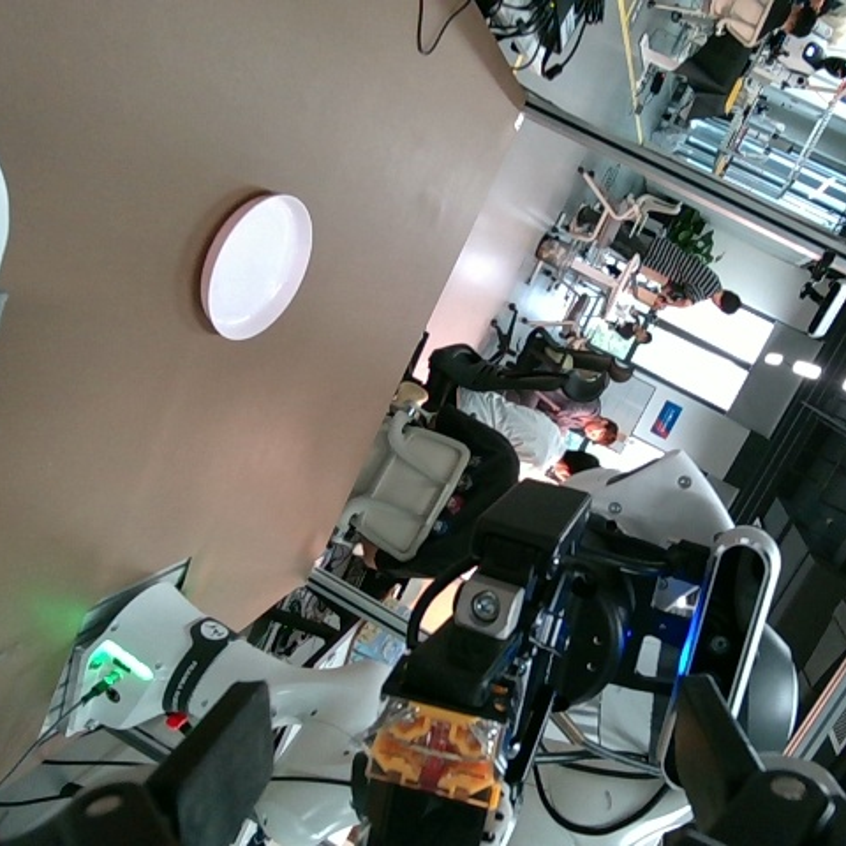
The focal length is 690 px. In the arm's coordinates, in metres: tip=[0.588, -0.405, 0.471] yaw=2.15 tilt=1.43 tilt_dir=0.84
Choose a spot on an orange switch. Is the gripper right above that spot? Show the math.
Orange switch: pixel (434, 748)
Where the gripper would land: left of the picture
Gap right in the picture ≈ -0.017 m, after correcting for the viewing angle (in raw pixels, the point is right of the landing spot)
Gap up in the picture ≈ -0.004 m
Picture right, in the arm's axes = (cos(yaw), sin(yaw)) = (cos(2.15), sin(2.15)) = (-0.547, 0.837)
Picture up, in the arm's axes = (-sin(yaw), cos(yaw)) = (-0.837, -0.547)
Move = gap right × picture right + gap up × picture up = -0.017 × (-0.547, 0.837) + (-0.004) × (-0.837, -0.547) = (0.013, -0.012) m
Goal = tip + move = (0.588, -0.405) + (0.013, -0.012) = (0.601, -0.417) m
Distance to move = √(0.013² + (-0.012)²) = 0.018 m
Lined up (within 0.02 m)? 0.018 < 0.02, so yes
